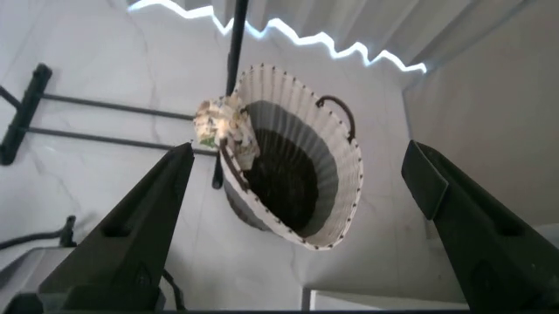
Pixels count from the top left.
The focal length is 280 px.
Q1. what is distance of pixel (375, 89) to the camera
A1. Its depth is about 146.9 cm.

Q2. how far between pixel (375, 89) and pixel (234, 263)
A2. They're about 109.3 cm apart.

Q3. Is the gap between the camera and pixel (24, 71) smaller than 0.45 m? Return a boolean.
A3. false

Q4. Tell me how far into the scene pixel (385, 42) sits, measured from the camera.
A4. Estimated at 135.5 cm.

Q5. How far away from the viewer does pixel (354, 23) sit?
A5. Its depth is about 126.3 cm.

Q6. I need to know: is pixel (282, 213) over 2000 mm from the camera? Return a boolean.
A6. false

